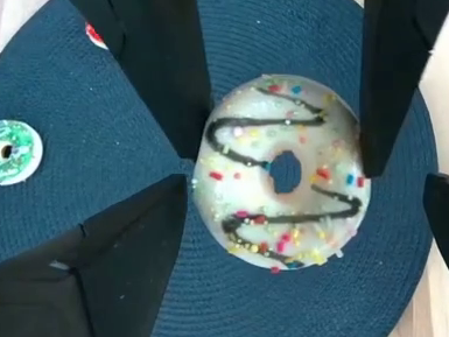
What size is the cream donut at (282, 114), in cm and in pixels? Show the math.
Actual size ≈ 4.7 cm
Opposite edges: (258, 78), (298, 268)
Size in the image = √((298 - 258)² + (268 - 78)²) = 194 px
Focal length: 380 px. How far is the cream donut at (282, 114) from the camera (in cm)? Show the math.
Distance = focal length · actual size / size in the image = 380 · 4.7 / 194 = 9.2 cm
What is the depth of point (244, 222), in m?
0.089
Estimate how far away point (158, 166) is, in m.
0.299
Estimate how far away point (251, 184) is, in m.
0.092
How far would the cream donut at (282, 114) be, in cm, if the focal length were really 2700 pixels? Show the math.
Distance = focal length · actual size / size in the image = 2700 · 4.7 / 194 = 65.4 cm
